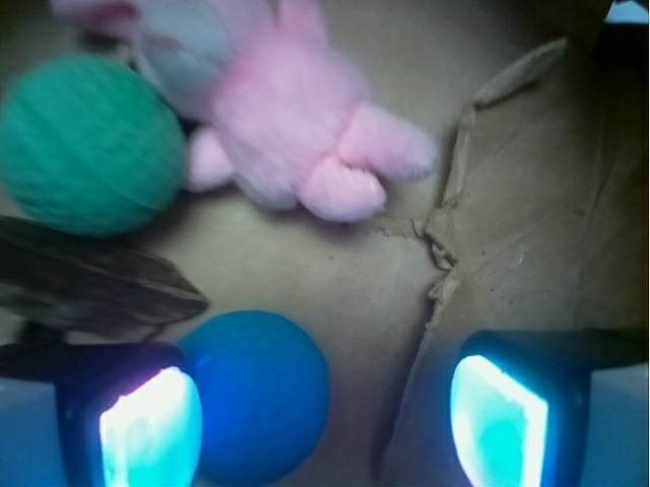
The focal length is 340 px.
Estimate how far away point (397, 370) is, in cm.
10.1
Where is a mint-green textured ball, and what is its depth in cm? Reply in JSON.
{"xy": [93, 142], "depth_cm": 5.9}
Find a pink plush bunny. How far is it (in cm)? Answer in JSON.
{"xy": [295, 131], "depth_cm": 7.2}
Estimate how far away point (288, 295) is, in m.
0.100
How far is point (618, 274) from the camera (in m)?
0.095
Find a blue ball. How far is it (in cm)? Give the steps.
Position in the image: (258, 367)
Edges: (202, 406), (328, 386)
Apparent size = √((328 − 202)² + (406 − 386)²) = 128 px
Real size ≈ 2.8 cm
Distance = focal length × real size ÷ apparent size = 340 × 2.8 ÷ 128 = 7.4 cm
